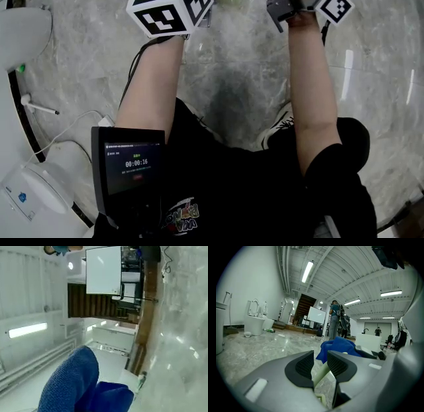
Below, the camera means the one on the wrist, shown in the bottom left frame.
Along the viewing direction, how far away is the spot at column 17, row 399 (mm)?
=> Around 1428 mm.
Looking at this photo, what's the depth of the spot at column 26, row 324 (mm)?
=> Around 2350 mm.
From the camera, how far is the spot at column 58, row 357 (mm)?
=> Around 3339 mm.
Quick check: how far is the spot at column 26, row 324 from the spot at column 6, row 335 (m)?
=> Around 0.643 m.
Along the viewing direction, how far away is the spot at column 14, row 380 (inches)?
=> Around 71.0 in.
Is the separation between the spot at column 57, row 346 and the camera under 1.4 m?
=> No.
